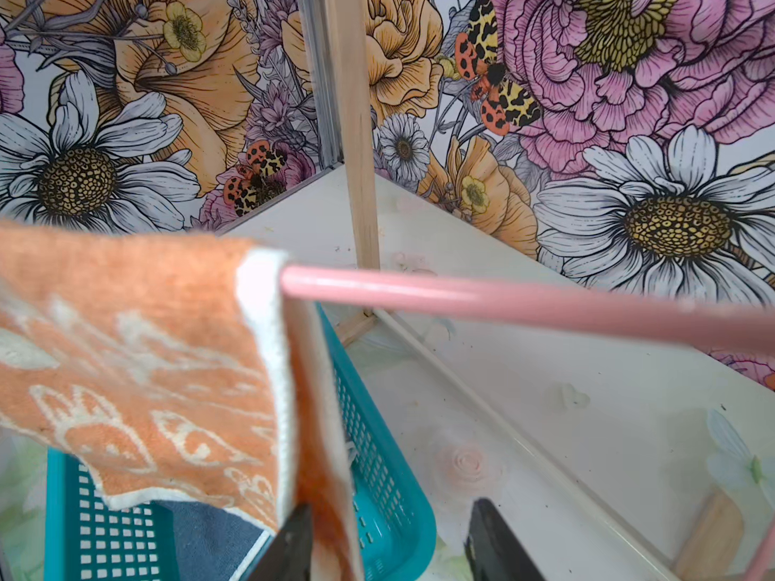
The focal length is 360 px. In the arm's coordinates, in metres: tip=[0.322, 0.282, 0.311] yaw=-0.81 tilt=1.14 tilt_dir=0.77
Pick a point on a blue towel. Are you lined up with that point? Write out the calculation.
Blue towel: at (219, 543)
Where the gripper would land if lowered straight down: (401, 579)
Gap right in the image ≈ -0.158 m
Gap up in the image ≈ 0.027 m
Image right, in the arm's axes = (cos(yaw), sin(yaw)) = (cos(-0.81), sin(-0.81)) = (0.689, -0.724)
Image up, in the arm's axes = (-sin(yaw), cos(yaw)) = (0.724, 0.689)
Move = gap right · image right + gap up · image up = -0.158 · (0.689, -0.724) + 0.027 · (0.724, 0.689) = (-0.089, 0.133) m
New position = tip + move = (0.322, 0.282) + (-0.089, 0.133) = (0.233, 0.415) m
Distance to move = √((-0.089)² + 0.133²) = 0.160 m
Lined up (within 0.02 m)? 0.160 ≥ 0.02, so no
